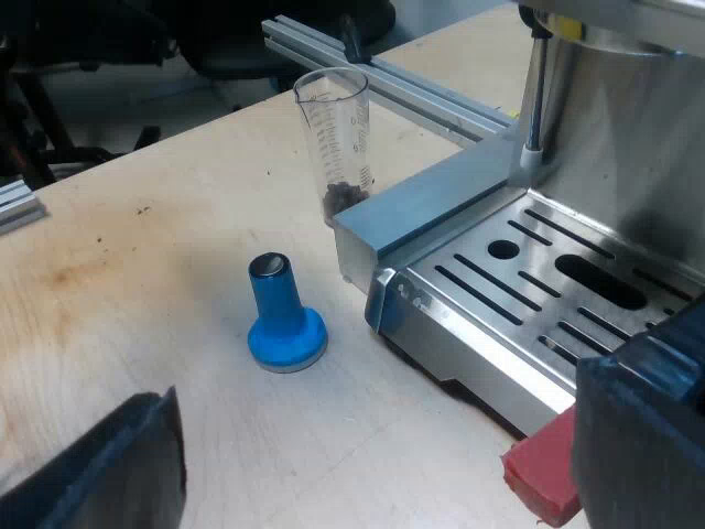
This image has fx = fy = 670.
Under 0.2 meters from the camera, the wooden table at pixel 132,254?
No
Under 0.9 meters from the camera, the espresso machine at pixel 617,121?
Yes
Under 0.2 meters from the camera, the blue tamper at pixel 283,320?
No
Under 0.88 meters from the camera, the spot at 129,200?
Yes
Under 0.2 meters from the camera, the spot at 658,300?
No
